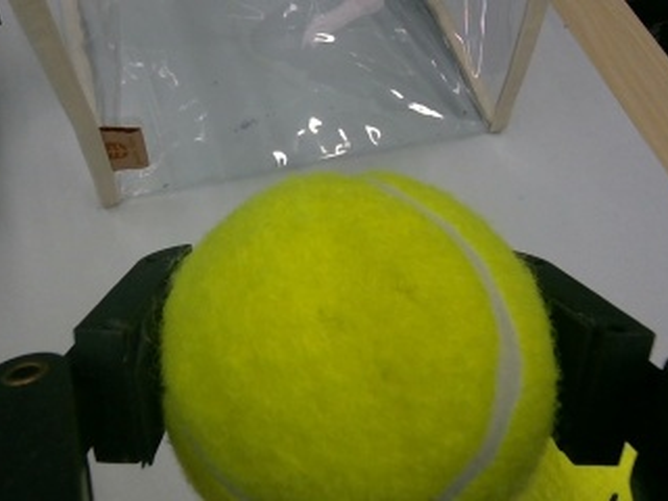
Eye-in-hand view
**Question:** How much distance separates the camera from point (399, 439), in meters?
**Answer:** Looks like 0.060 m.

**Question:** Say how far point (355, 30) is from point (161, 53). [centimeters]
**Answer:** Estimated: 13.4 cm.

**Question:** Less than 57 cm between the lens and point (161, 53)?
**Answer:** yep

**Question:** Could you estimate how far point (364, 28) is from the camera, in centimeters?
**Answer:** About 32.1 cm from the camera.

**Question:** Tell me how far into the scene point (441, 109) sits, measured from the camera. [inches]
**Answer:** The camera is 11.9 in from point (441, 109).

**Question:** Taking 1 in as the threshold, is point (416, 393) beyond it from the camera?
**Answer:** yep

